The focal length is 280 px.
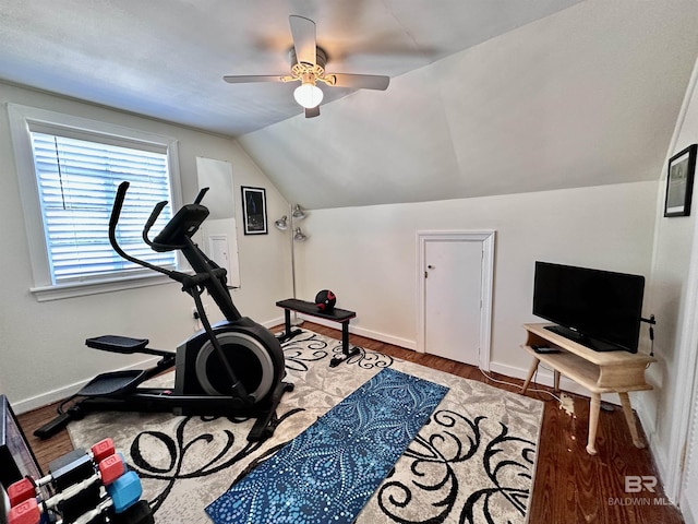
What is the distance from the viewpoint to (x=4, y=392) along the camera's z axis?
212cm

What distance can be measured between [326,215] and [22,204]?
276 centimetres

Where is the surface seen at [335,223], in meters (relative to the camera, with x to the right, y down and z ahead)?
(-0.18, -0.52, 3.74)

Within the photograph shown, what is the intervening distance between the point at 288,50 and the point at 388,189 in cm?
160

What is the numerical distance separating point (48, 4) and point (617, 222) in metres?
3.60

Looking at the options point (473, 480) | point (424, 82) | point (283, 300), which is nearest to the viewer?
point (473, 480)

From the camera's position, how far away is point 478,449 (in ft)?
5.68

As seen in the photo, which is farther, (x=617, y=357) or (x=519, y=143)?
(x=519, y=143)

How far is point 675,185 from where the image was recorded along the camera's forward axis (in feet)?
5.23

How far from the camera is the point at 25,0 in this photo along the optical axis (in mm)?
1334

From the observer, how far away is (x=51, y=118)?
223cm

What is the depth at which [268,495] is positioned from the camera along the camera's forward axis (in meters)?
1.46

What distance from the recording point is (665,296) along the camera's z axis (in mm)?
1687

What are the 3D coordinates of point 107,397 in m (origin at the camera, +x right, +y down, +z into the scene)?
(-1.78, 1.00, 2.07)

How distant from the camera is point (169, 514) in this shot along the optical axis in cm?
138

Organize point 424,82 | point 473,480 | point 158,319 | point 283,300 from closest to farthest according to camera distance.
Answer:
point 473,480 → point 424,82 → point 158,319 → point 283,300

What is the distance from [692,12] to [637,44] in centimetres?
18

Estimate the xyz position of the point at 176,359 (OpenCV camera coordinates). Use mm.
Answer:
(-1308, 739, 2125)

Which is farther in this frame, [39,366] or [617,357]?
[39,366]

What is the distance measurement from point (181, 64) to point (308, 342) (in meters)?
2.83

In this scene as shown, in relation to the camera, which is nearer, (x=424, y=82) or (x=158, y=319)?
(x=424, y=82)

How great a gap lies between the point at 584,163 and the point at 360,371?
96.5 inches

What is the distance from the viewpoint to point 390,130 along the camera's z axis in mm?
2422
